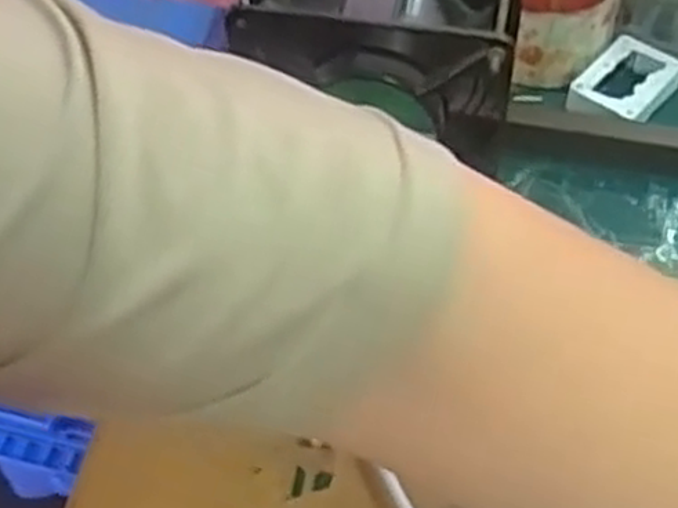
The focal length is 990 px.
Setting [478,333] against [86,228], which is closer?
[86,228]

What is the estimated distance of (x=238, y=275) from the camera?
0.244 meters

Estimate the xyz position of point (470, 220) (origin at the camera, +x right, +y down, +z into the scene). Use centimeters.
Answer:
(3.5, -0.9, 26.3)

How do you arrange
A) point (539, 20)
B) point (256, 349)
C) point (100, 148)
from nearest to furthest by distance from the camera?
1. point (100, 148)
2. point (256, 349)
3. point (539, 20)

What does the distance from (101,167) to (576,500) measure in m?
0.163

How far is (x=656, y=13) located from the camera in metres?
0.544

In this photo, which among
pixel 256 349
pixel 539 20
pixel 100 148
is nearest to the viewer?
pixel 100 148

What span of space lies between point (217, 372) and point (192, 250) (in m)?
0.034

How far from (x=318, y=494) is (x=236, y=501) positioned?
3.3cm

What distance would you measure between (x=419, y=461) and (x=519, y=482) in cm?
3.0

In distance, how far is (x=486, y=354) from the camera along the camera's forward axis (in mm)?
266

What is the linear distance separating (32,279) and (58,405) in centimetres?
6.2

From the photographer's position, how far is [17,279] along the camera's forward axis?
0.229m

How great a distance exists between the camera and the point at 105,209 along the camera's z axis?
23.0cm

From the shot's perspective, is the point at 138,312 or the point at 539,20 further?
the point at 539,20

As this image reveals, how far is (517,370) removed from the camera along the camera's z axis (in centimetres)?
26.9

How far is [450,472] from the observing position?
0.291 meters

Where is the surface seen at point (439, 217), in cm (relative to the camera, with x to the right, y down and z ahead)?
(2.7, -1.0, 26.0)

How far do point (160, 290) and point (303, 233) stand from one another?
0.122ft

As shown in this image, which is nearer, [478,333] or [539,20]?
[478,333]

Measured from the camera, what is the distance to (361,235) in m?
0.251

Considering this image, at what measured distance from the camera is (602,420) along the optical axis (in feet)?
0.893

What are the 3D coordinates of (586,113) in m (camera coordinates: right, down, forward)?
(0.128, -0.073, 0.507)
